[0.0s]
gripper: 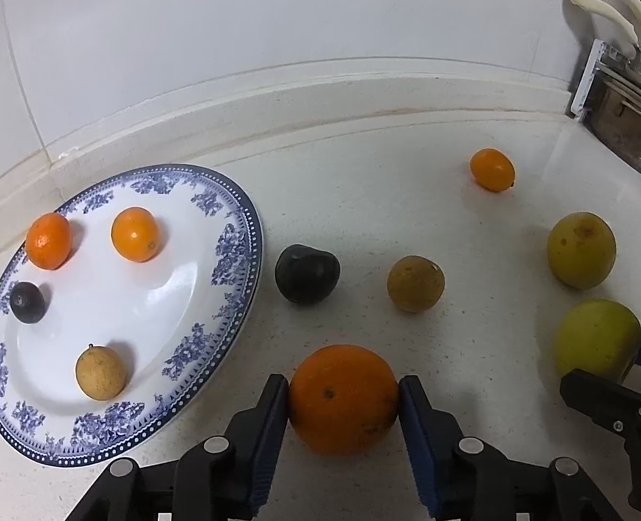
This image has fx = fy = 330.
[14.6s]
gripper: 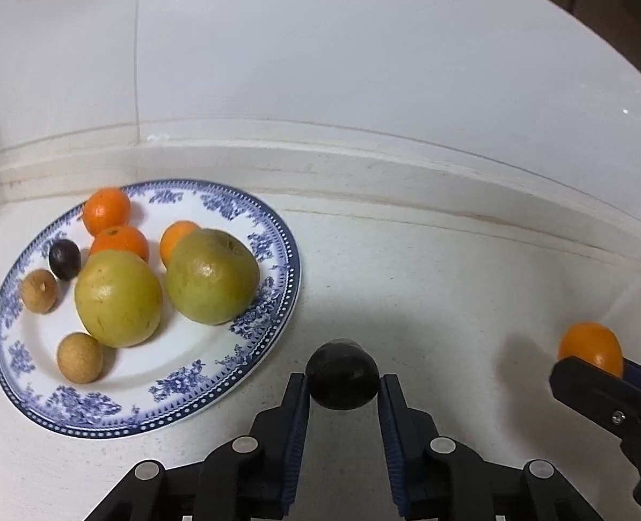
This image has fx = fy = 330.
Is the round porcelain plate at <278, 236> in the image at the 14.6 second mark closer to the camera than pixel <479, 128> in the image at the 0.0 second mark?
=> yep
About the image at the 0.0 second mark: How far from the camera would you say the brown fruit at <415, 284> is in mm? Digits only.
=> 147
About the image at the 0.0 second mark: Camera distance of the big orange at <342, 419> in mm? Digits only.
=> 96
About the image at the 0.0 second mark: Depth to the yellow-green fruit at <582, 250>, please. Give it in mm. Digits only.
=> 147
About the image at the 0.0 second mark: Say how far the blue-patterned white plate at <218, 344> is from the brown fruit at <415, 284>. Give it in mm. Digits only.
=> 93
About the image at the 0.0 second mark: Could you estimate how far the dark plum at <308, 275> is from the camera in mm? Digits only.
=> 152
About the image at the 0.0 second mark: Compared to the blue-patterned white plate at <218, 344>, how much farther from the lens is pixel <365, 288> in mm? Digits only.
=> 35
